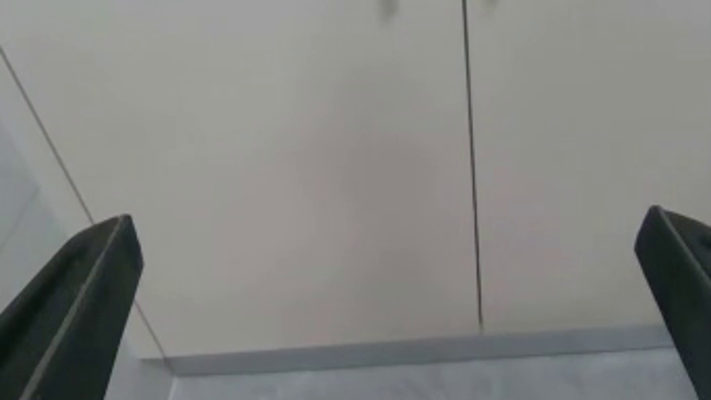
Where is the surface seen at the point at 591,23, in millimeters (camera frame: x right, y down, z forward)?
(195, -145, 579)

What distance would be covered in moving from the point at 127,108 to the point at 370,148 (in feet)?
0.756

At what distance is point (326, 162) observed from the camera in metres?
0.675

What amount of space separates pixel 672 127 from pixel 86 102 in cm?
54.4

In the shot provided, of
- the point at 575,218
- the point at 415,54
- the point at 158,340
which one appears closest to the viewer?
the point at 415,54

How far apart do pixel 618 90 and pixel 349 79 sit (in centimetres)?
24.0

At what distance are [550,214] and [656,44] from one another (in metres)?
0.197

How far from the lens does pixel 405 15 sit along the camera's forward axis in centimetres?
57.9

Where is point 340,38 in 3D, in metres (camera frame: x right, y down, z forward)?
(-0.013, -0.136, 0.591)

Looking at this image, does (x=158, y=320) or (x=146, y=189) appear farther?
(x=158, y=320)

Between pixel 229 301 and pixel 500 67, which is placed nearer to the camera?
pixel 500 67

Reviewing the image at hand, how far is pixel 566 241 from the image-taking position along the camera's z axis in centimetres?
73.3

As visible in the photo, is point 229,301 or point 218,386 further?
point 218,386

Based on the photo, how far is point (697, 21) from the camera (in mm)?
576

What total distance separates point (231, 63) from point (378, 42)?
130mm

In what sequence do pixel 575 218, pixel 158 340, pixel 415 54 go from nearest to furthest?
pixel 415 54, pixel 575 218, pixel 158 340

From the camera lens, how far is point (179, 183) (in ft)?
2.269

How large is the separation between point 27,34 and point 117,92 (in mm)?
86

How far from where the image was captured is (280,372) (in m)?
0.973

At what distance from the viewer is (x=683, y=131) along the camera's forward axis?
0.641m

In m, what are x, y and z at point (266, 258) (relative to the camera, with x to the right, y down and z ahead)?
(-0.100, 0.066, 0.756)

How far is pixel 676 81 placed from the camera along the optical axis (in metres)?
0.610

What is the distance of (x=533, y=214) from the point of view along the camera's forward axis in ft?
2.334
